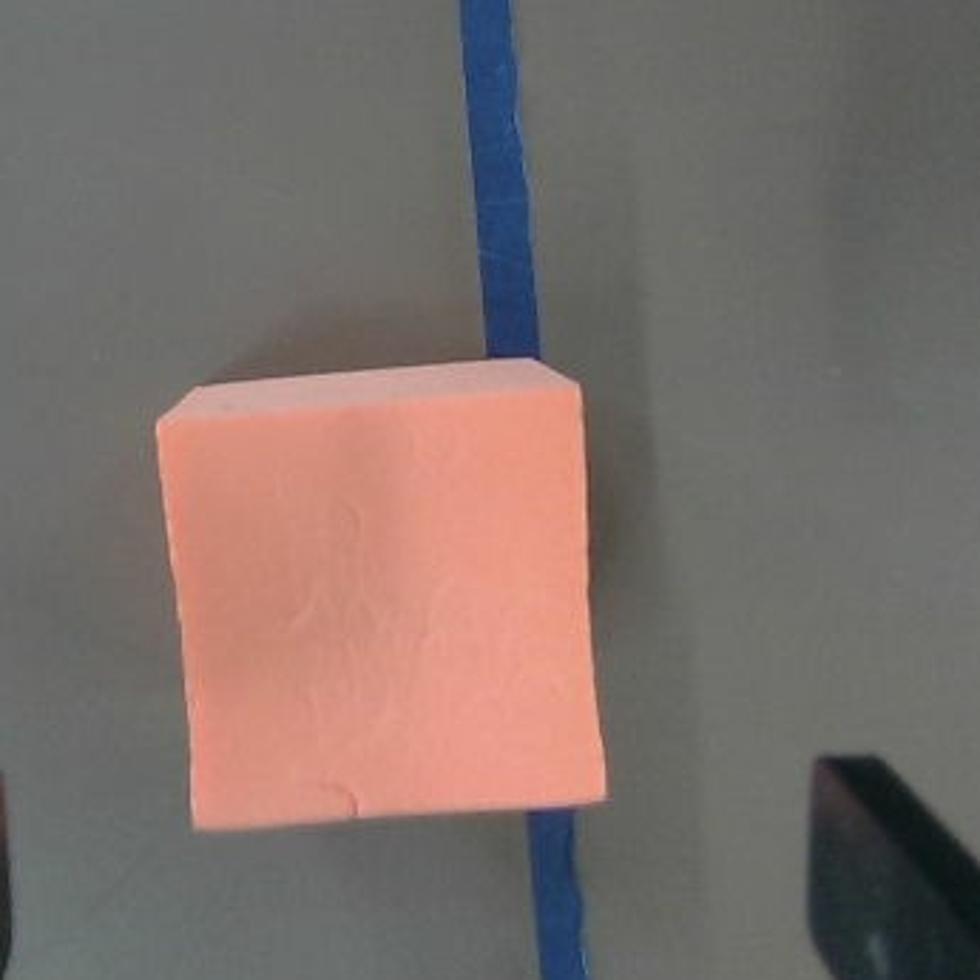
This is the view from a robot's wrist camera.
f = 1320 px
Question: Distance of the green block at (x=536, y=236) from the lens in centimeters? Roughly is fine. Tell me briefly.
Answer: The camera can't see the green block from here.

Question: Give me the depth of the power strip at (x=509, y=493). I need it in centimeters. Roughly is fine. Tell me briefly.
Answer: There isn't a power strip in this view.

